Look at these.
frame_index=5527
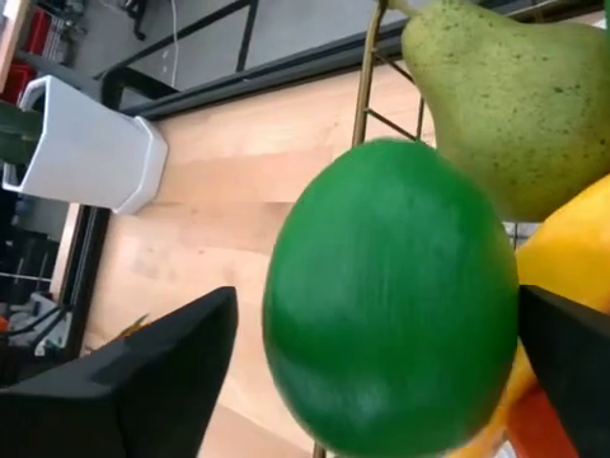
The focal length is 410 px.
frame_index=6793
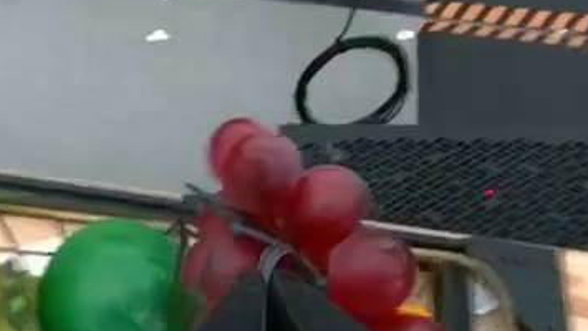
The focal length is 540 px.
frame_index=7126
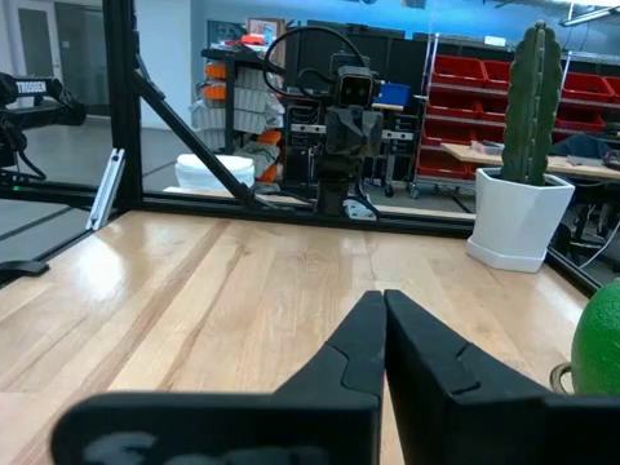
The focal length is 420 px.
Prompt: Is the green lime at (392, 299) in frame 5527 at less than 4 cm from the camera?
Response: No.

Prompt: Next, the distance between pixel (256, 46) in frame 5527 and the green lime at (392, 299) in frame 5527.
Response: About 209.6 cm.

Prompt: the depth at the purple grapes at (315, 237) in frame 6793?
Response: It's roughly 12.8 cm from the lens.

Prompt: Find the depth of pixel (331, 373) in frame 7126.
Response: Somewhere near 6.3 cm.

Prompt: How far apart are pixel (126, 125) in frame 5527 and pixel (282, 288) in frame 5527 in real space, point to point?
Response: It comes to 48.1 cm.

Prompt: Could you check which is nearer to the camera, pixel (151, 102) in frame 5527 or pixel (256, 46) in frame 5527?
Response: That would be pixel (151, 102) in frame 5527.

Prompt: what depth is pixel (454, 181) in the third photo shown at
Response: About 438.0 cm from the camera.

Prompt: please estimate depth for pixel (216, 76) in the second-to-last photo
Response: Somewhere near 150.0 cm.

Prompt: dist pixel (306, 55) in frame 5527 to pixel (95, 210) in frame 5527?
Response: I'd say 42.0 cm.

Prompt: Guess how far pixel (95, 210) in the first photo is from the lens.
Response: I'd estimate 61.8 cm.

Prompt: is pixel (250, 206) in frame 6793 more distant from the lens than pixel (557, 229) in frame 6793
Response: No.

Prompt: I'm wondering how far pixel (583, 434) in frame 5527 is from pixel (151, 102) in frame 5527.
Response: Estimated: 57.7 cm.

